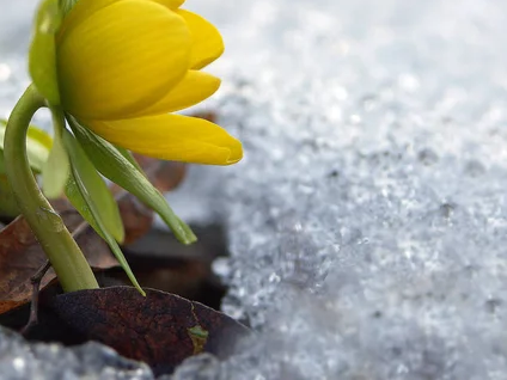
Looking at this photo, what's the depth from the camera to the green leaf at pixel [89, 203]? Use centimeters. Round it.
approx. 13 centimeters
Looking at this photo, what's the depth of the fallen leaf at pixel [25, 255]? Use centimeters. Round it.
approx. 15 centimeters
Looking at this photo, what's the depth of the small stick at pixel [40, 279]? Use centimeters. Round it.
approx. 14 centimeters
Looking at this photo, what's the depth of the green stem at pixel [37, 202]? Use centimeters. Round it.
approx. 14 centimeters
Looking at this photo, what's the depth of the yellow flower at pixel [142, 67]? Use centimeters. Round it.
approx. 12 centimeters
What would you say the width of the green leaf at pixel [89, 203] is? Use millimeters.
approx. 4 millimeters
